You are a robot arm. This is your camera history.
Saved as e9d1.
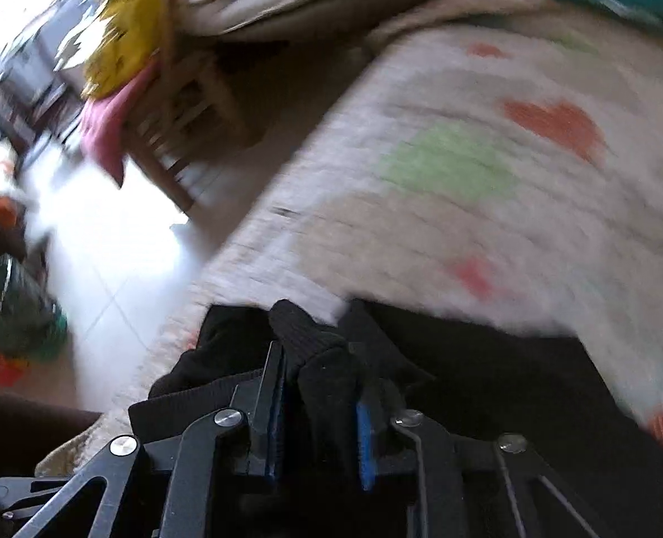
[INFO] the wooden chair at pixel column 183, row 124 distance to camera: 718 millimeters.
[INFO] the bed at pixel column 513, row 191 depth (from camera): 208 millimeters.
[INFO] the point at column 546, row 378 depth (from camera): 139 millimeters.
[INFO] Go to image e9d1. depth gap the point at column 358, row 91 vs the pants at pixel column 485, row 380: 187 millimeters.
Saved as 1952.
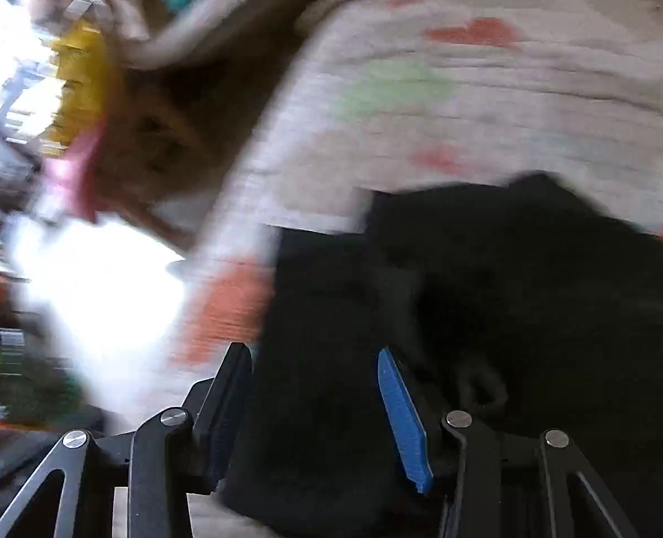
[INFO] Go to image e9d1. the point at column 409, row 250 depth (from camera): 210 millimeters.
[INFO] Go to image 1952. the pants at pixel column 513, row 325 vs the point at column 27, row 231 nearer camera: The pants at pixel column 513, row 325.
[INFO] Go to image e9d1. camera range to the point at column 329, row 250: 229 millimeters.
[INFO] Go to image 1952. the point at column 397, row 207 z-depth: 182 millimeters.
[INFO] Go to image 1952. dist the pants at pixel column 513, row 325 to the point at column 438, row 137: 138 millimeters.
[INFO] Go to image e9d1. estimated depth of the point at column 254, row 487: 65 millimeters.
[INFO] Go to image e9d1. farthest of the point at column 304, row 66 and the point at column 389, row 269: The point at column 304, row 66.
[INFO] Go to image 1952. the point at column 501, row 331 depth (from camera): 142 millimeters.
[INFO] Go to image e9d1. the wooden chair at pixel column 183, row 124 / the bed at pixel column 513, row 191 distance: 758 millimeters.
